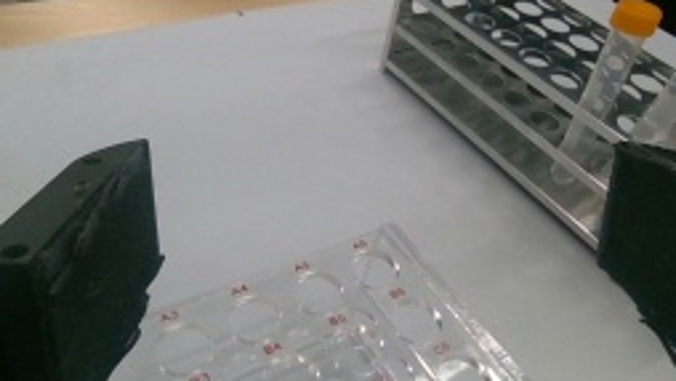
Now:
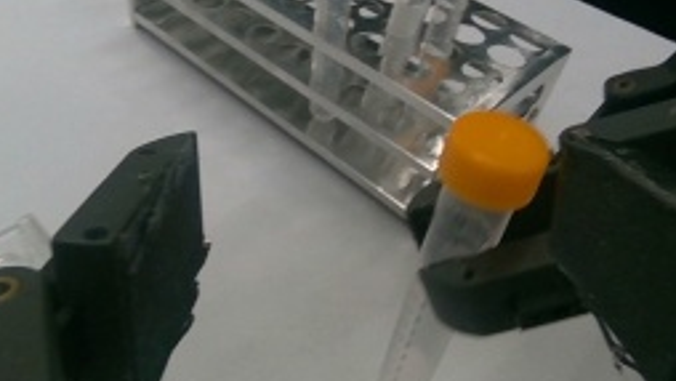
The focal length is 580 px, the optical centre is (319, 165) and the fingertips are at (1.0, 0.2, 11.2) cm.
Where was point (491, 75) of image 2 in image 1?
out of view
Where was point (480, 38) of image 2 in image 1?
out of view
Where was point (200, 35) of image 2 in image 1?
[455, 91]
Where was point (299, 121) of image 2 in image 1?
[535, 178]
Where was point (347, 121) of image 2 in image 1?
[594, 188]
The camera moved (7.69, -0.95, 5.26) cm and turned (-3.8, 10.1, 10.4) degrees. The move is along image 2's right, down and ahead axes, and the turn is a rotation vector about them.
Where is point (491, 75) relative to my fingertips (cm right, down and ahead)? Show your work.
In image 1: out of view, so can't triangulate
Depth by eye ≈ 25.9 cm
Right of the camera = (x − centre x) × depth ÷ focal length = (491 − 319) × 25.9 ÷ 580 = 7.7 cm
Down from the camera = (y − centre y) × depth ÷ focal length = (75 − 165) × 25.9 ÷ 580 = -4.0 cm
From the fingertips = (right, down, depth) − fingertips = (7.7, -4.0, 25.9) − (1.0, 0.2, 11.2) = (6.7, -4.2, 14.7) cm
If I closed now, would that point be between the fingertips? no
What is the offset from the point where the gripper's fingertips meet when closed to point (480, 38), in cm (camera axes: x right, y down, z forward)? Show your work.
In image 1: out of view, so can't triangulate
Depth by eye ≈ 28.1 cm
Right of the camera = (x − centre x) × depth ÷ focal length = (480 − 319) × 28.1 ÷ 580 = 7.8 cm
Down from the camera = (y − centre y) × depth ÷ focal length = (38 − 165) × 28.1 ÷ 580 = -6.2 cm
From the fingertips = (right, down, depth) − fingertips = (7.8, -6.2, 28.1) − (1.0, 0.2, 11.2) = (6.8, -6.4, 16.9) cm
If I closed now, would that point be between the fingertips? no
